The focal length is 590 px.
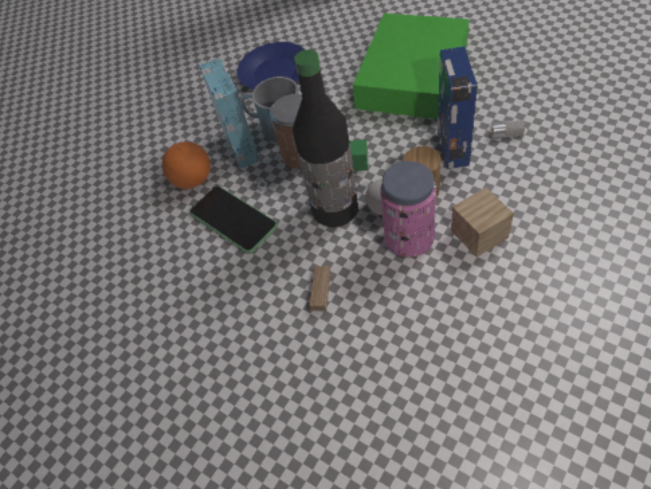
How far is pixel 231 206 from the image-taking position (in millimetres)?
993

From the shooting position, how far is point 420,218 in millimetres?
818

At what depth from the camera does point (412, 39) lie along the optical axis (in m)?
1.10

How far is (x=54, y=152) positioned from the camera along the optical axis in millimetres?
1142

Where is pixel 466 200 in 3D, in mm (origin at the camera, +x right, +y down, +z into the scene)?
(205, -63, 870)

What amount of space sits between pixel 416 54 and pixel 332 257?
422 mm

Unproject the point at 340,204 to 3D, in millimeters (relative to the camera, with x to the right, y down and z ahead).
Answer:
(22, -60, 906)

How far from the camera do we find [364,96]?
3.488ft

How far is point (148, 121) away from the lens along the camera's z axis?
3.795 feet

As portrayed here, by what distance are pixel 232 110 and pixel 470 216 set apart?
1.336ft

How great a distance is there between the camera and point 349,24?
1.24 meters

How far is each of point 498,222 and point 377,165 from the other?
251mm

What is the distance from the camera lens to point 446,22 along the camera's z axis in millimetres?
1114

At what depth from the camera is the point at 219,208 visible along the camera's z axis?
0.99m

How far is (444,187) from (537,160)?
157 millimetres

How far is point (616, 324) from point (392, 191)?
0.34 meters

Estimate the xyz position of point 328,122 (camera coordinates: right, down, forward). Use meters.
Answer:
(0.003, -0.160, 0.785)

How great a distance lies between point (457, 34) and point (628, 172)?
38.8 centimetres
